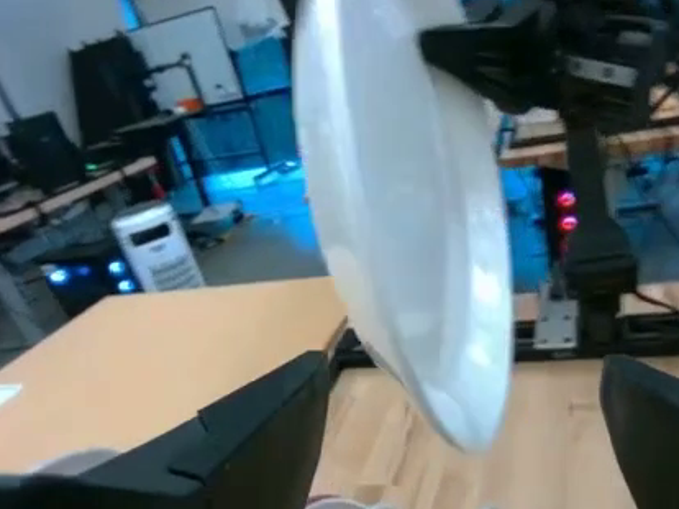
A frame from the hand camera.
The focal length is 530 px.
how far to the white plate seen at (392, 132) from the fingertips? 17.3 cm.
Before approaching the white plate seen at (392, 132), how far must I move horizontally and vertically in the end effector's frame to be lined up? 2.3 cm to the left, 3.8 cm up.
